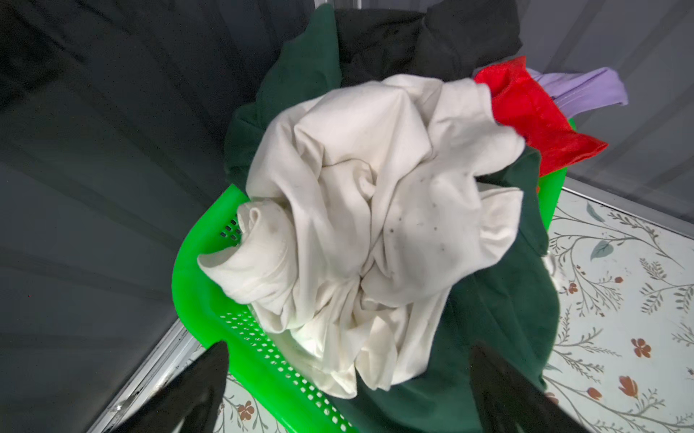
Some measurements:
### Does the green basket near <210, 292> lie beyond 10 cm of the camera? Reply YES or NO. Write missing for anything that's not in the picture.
YES

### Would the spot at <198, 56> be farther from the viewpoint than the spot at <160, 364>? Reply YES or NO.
NO

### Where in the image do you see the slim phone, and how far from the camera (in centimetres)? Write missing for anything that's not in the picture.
missing

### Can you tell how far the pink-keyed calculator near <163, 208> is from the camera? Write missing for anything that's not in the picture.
missing

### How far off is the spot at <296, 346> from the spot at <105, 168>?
Approximately 20.1 cm

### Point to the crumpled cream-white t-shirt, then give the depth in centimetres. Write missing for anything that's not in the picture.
<375, 209>, 18.2 cm

